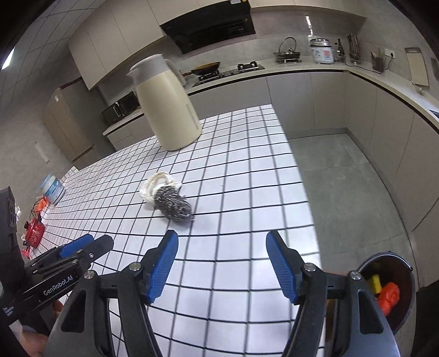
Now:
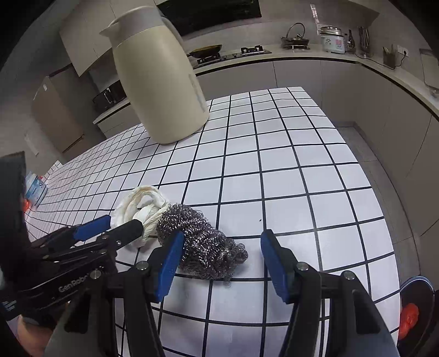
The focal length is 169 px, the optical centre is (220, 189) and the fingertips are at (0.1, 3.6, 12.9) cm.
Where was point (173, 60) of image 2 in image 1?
[176, 95]
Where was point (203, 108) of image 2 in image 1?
[197, 127]
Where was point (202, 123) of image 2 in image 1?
[197, 136]
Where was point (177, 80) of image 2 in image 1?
[179, 109]
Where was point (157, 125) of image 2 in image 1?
[166, 138]
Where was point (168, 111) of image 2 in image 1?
[174, 129]
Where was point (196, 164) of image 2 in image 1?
[191, 163]
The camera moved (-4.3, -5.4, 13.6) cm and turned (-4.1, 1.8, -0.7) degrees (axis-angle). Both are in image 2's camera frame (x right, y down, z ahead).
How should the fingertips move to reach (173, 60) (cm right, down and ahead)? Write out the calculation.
Match in image 1: (176, 95)
Lens distortion: too large to triangulate
Depth ≈ 19.4 cm
Right of the camera ≈ -7.2 cm
Down from the camera ≈ -19.6 cm
Offset = (right, down, depth) − fingertips = (-7.2, -19.6, 19.4) − (0.1, 3.6, 12.9) = (-7.3, -23.2, 6.5) cm
Between the fingers? no
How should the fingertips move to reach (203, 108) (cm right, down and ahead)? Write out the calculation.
Match in image 1: (197, 127)
Lens distortion: too large to triangulate
Depth ≈ 27.5 cm
Right of the camera ≈ -3.1 cm
Down from the camera ≈ -14.3 cm
Offset = (right, down, depth) − fingertips = (-3.1, -14.3, 27.5) − (0.1, 3.6, 12.9) = (-3.2, -17.9, 14.6) cm
Between the fingers? no
